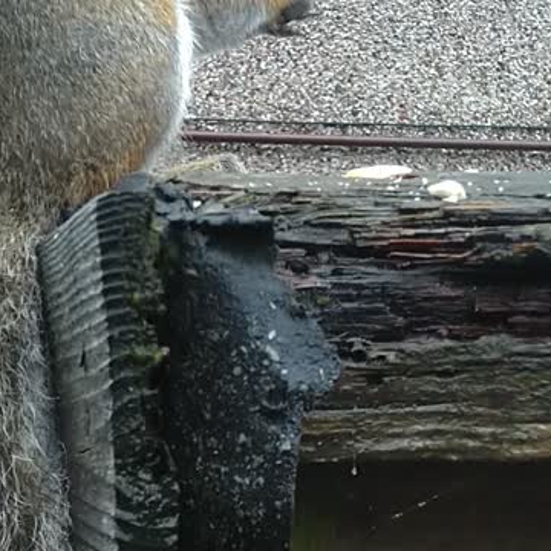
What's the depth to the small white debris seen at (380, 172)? approx. 74.5 centimeters
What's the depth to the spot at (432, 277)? approx. 62.1 centimeters
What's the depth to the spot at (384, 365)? approx. 61.6 centimeters
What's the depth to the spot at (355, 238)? approx. 63.0 centimeters
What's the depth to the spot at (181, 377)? approx. 57.8 centimeters
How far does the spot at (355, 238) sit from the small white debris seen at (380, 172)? approx. 12.0 centimeters
